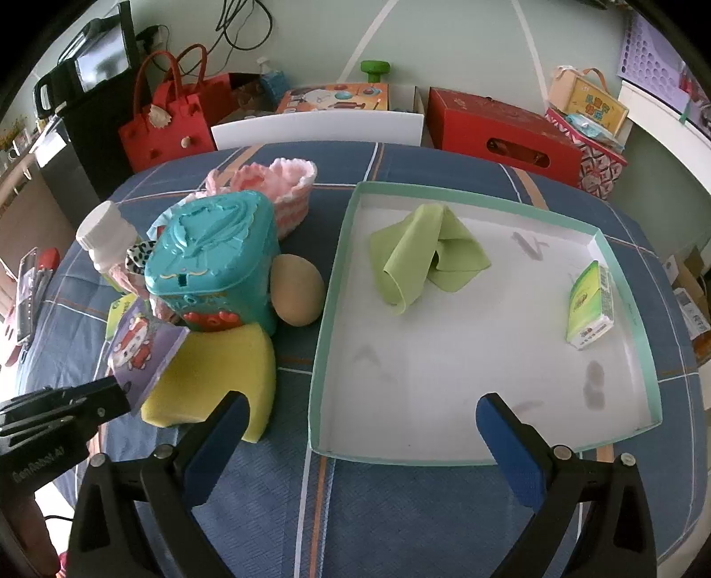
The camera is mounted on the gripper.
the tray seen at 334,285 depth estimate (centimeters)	18.5
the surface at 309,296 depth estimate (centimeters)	17.8
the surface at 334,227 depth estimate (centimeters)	25.1
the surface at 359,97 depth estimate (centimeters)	42.6
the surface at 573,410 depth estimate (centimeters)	15.3
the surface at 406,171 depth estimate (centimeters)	31.1
